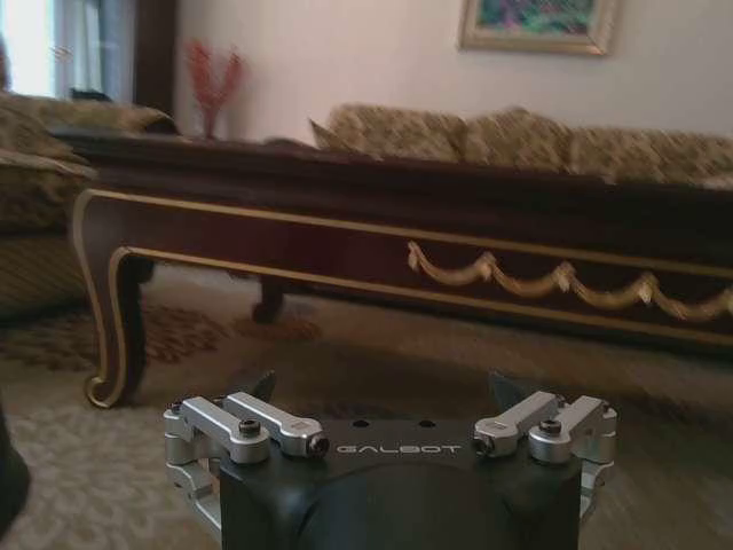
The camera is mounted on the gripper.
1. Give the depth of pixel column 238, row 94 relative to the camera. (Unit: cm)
about 286.8 cm
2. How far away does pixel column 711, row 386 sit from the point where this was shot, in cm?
about 138.9 cm
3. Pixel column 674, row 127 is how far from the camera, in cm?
about 237.7 cm
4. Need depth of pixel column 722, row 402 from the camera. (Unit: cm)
about 126.2 cm
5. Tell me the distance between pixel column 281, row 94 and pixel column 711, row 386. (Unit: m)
about 2.614 m
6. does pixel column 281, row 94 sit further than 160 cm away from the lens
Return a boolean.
true
